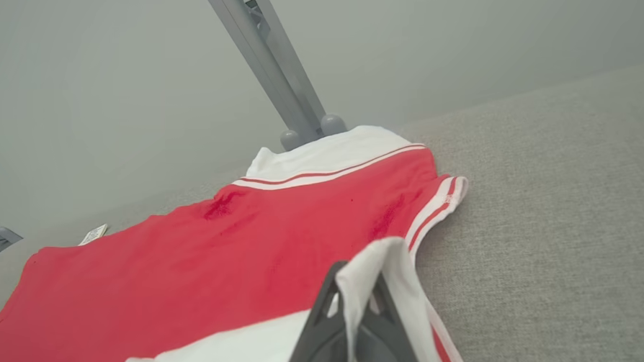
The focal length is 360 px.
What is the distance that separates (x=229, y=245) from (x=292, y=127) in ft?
1.337

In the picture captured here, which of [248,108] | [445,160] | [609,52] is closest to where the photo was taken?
[445,160]

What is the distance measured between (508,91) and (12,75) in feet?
2.679

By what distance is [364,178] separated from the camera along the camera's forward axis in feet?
0.783

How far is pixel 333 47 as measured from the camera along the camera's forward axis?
1.698 ft

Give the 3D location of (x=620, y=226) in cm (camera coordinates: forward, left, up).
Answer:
(14.5, -13.1, -2.0)

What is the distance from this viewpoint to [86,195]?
0.886m

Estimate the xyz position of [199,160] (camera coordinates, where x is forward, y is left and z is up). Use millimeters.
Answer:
(724, 240, 38)

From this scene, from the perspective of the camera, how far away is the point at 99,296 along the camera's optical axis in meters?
0.253

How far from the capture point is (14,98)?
69.4 centimetres

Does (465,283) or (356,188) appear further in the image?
(356,188)

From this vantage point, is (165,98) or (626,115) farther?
(165,98)

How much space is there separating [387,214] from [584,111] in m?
0.143

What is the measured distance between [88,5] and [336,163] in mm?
484

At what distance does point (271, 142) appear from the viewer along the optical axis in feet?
2.158

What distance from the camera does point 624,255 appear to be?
0.136 metres

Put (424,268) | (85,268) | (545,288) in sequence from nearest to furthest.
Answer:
1. (545,288)
2. (424,268)
3. (85,268)

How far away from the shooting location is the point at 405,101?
1.812 ft

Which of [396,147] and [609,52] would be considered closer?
[396,147]

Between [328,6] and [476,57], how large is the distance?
0.679 feet

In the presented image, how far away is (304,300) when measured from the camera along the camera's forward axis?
17.2cm

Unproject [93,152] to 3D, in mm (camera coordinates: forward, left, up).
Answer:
(764, 466, 57)

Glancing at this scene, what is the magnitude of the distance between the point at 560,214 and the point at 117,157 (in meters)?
0.806
